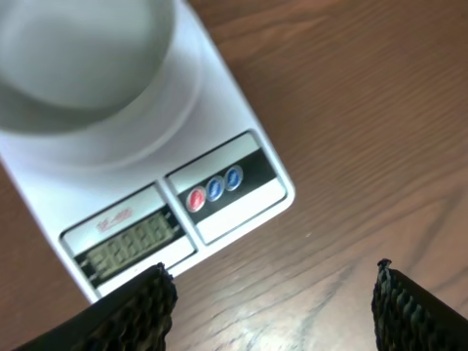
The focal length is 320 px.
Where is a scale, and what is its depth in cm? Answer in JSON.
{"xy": [144, 204], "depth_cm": 20.6}
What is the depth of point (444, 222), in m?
0.26
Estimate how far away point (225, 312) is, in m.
0.23
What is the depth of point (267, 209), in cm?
22.3
